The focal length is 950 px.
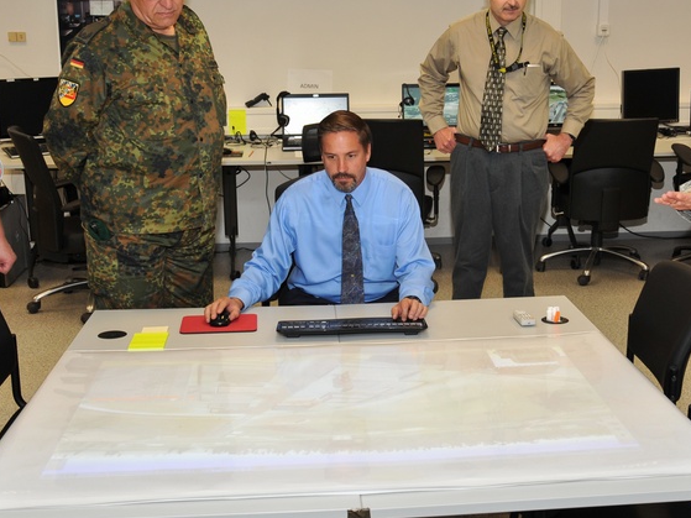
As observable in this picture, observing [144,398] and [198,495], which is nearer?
[198,495]

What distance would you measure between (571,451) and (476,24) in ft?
9.25

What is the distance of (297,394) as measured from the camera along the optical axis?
86.9 inches

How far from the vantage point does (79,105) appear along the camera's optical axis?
3194 millimetres

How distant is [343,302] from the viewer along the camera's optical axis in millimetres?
3109

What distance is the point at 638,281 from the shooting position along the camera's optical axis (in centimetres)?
570

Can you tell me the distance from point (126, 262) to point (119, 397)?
46.4 inches

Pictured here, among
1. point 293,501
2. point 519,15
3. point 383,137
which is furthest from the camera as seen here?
point 383,137

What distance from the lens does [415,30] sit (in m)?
6.39

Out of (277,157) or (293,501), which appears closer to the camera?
(293,501)

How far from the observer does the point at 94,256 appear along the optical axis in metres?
3.36

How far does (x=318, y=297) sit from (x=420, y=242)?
387mm

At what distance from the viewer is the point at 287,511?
1.72 metres

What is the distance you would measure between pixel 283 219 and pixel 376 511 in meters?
1.49

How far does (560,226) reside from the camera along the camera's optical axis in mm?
6540

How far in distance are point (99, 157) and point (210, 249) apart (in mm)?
514

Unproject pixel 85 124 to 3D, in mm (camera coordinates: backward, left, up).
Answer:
(-3228, 863, 449)

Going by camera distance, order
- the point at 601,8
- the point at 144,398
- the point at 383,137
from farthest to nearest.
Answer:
the point at 601,8 → the point at 383,137 → the point at 144,398

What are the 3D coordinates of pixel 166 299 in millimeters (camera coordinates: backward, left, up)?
(-3457, 642, -147)

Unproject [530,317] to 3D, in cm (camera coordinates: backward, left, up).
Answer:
(-269, -53, -17)

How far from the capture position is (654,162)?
5.64 m

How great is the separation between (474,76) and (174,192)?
1.63m

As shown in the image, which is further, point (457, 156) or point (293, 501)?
point (457, 156)
